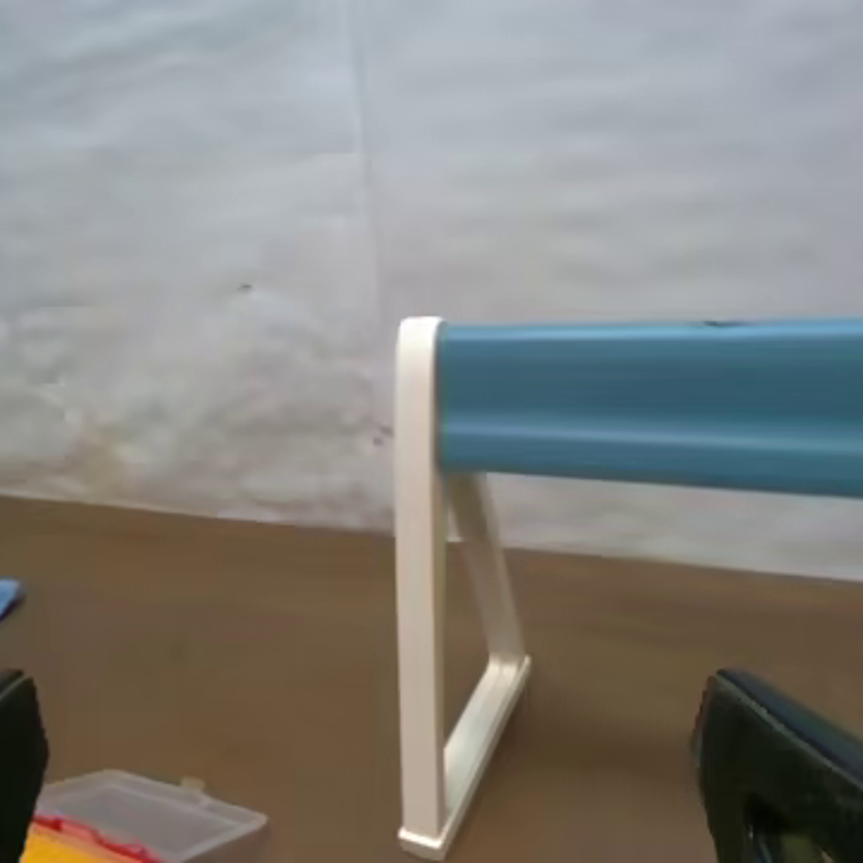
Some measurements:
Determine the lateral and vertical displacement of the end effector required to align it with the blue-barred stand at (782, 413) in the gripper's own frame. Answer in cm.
Shift 16.4 cm to the right and 6.8 cm down.
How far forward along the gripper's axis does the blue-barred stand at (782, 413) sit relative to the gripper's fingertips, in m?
I'd say 0.212 m.
